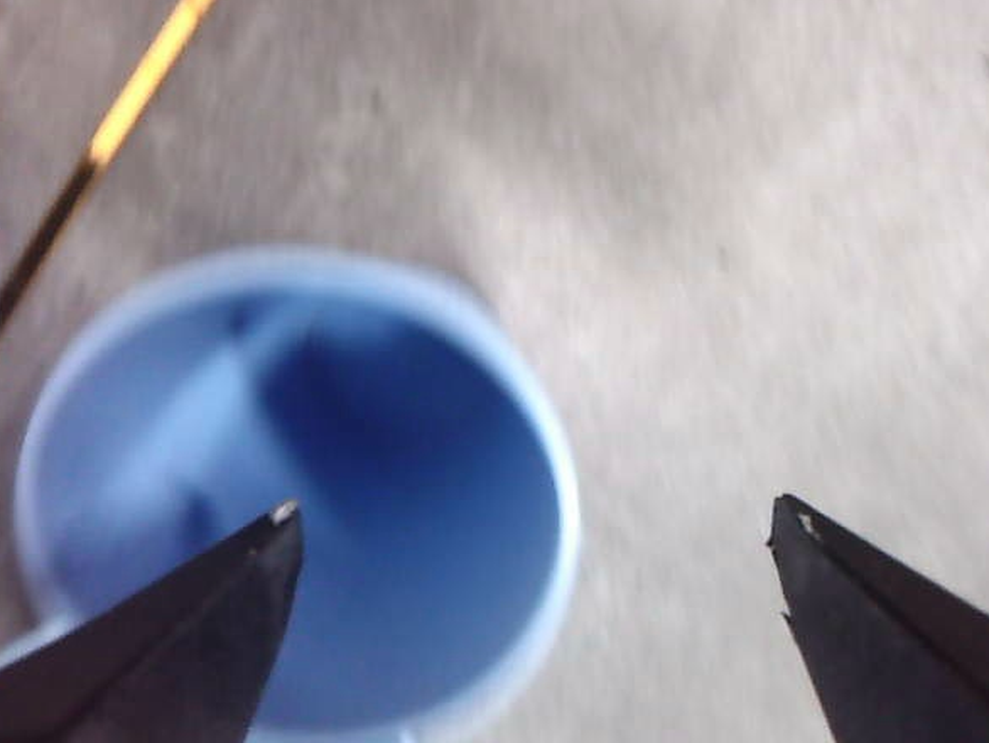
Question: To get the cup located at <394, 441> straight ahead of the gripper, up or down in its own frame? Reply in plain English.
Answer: It's down.

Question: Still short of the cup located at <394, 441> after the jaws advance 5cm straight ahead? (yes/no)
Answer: Yes.

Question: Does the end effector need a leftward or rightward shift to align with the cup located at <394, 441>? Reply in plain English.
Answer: Should be left.

